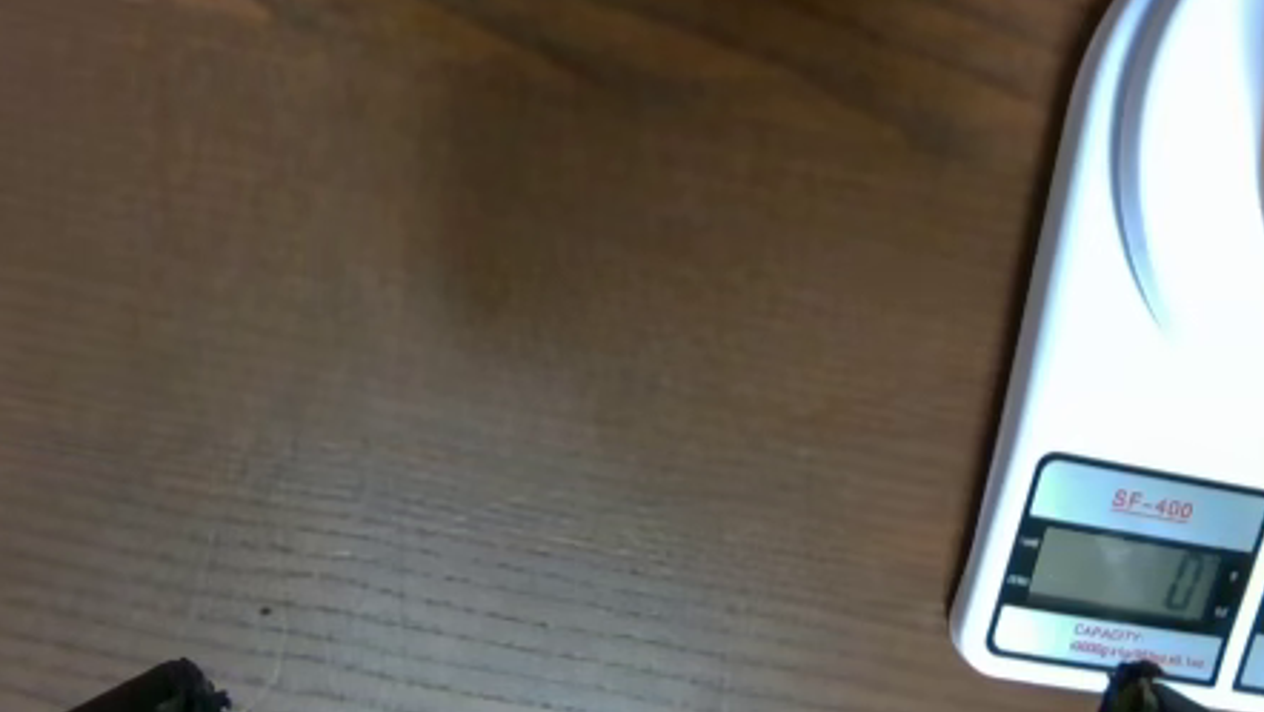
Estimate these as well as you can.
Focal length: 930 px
Relative to the white scale at <1259, 516>, is the camera's pointing error a leftward one? yes
If the camera rolled a half turn around its lens axis, which side of the image would the white scale at <1259, 516> be on, left or right? left
